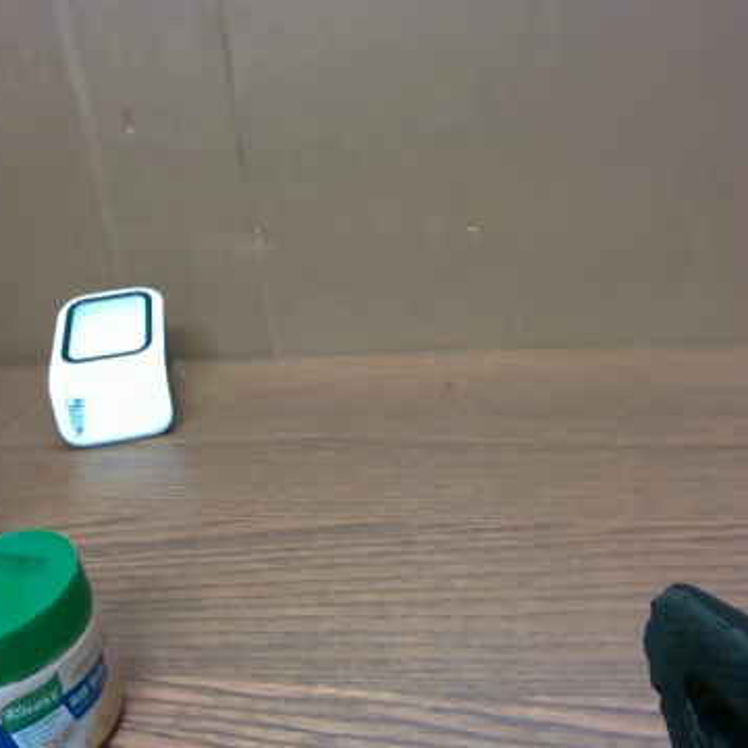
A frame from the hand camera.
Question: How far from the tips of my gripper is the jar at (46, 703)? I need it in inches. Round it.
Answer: Approximately 9 inches

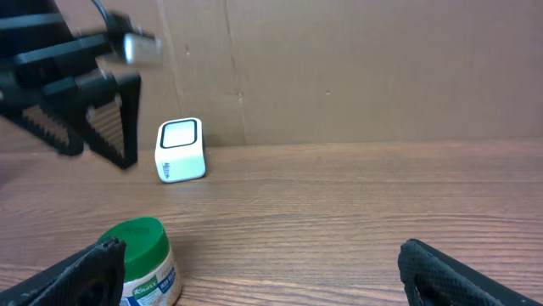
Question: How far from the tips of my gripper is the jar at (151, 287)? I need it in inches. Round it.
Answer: Approximately 9 inches

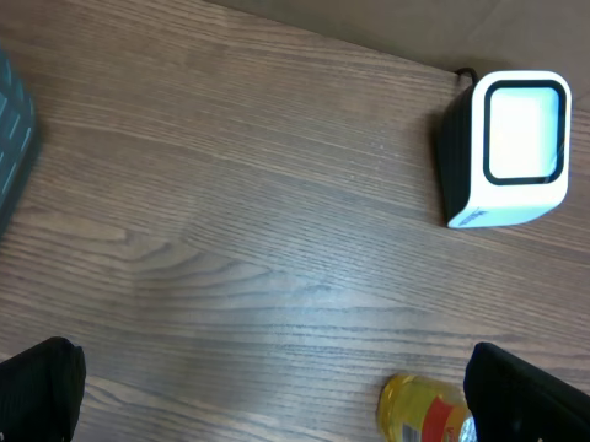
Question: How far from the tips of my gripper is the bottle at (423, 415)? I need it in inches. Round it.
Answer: Approximately 9 inches

